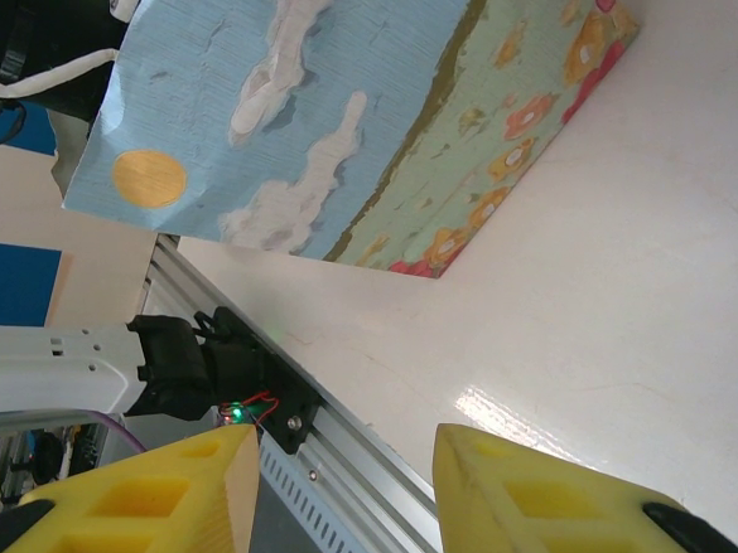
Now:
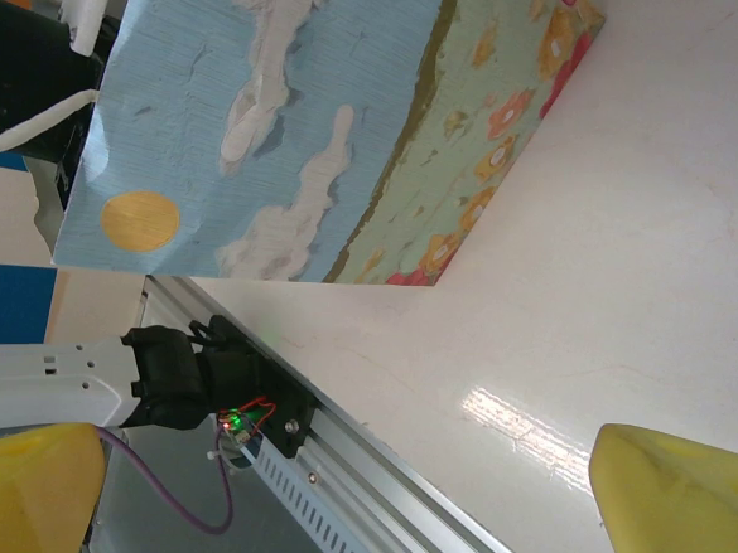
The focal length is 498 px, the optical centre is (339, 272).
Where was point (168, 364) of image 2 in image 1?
[173, 355]
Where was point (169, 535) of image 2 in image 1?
hidden
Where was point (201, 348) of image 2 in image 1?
[204, 340]
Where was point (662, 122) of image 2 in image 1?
[692, 139]
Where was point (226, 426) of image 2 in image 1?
[227, 419]
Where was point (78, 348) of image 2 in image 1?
[84, 332]
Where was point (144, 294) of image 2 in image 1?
[147, 280]
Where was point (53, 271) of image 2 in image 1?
[57, 254]
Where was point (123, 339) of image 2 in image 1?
[128, 325]
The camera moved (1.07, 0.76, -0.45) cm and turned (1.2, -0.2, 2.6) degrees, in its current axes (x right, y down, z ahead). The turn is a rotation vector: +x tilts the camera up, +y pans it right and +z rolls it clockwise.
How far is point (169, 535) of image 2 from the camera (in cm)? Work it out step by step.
In image 1: hidden, so can't triangulate
Estimated depth ≈ 65.5 cm
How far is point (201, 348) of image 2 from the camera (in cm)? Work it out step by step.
In image 1: (204, 340)
Lens distortion: small
Without the rotation = (204, 340) rotated by (-1.2, 0.2, -2.6) degrees = (209, 357)
Parallax in y = 357 − 348 = 9 px, too small to triangulate
Estimated depth ≈ 63.0 cm
